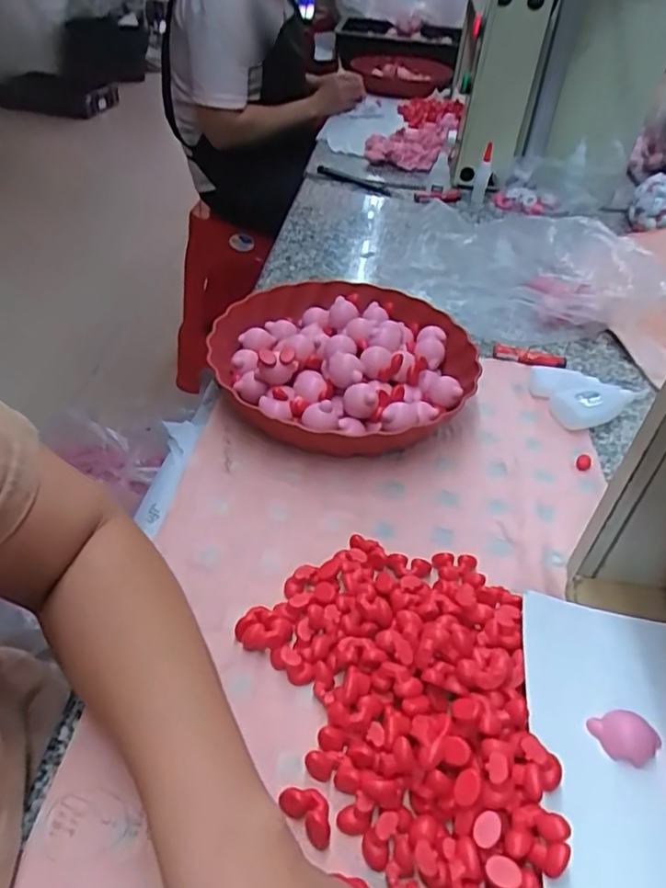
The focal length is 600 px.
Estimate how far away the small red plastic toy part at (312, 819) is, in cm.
30.8
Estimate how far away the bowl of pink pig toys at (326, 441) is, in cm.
56.8
